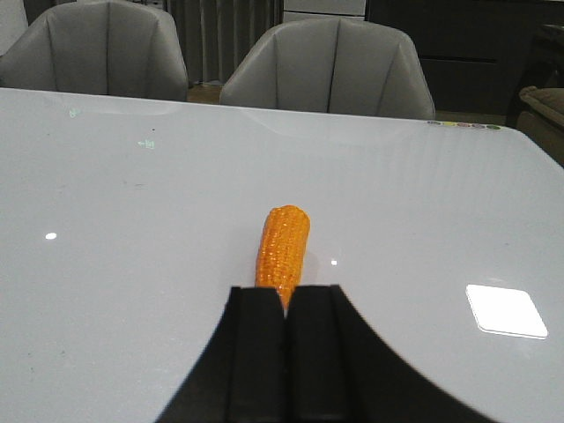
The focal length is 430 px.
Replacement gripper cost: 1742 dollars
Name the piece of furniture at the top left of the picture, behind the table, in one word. Chair
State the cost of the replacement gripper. The replacement gripper costs 1742 dollars.
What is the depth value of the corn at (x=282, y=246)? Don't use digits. thirty-eight centimetres
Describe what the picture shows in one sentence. An orange, bumpy object resembling an ear of corn lies on a white table in front of a dark gripper, with a white square to the right and grey chairs behind the table.
